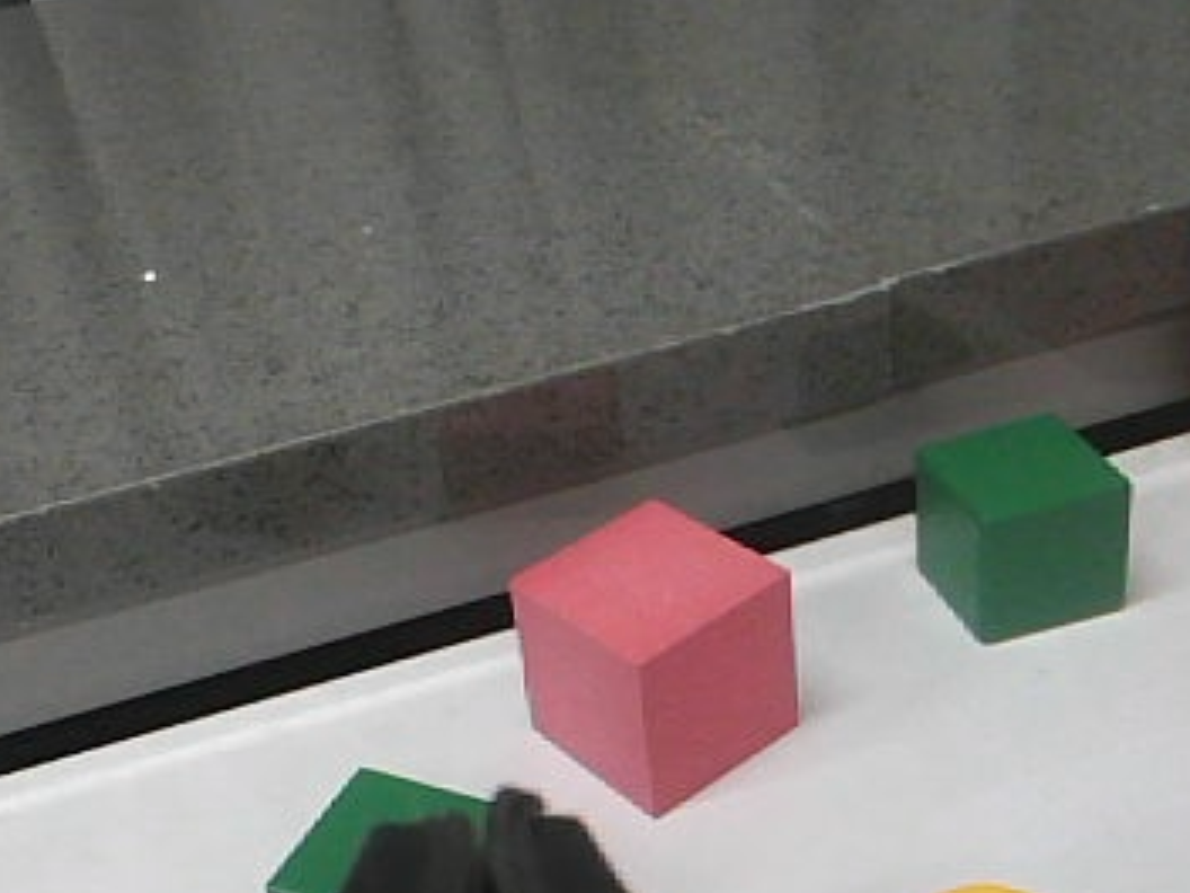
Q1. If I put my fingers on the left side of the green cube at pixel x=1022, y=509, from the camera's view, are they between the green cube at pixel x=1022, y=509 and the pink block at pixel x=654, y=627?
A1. yes

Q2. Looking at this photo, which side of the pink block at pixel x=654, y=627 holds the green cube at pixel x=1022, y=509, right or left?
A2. right

